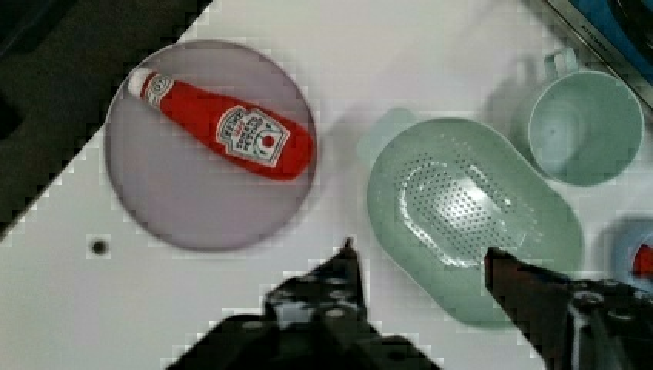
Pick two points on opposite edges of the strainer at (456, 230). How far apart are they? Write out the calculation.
Real size ≈ 17.6 cm
Opposite edges: (410, 273), (527, 164)
Apparent size = √((527 - 410)² + (273 - 164)²) = 160 px
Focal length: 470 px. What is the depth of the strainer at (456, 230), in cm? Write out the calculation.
Depth = focal length · real size / apparent size = 470 · 17.6 / 160 = 51.7 cm
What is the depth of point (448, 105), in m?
0.597
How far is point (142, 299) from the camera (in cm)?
58.0
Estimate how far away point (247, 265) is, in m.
0.585
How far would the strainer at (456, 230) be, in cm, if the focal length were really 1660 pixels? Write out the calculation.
Depth = focal length · real size / apparent size = 1660 · 17.6 / 160 = 182.6 cm
